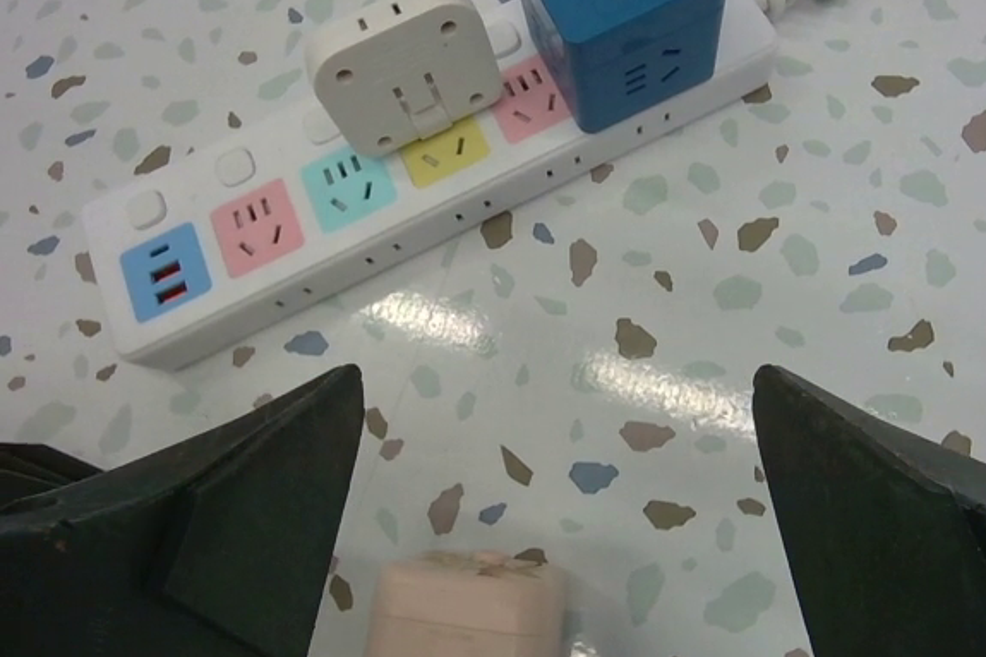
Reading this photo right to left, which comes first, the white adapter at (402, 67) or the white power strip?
the white adapter
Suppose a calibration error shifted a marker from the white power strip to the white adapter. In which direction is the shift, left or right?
right
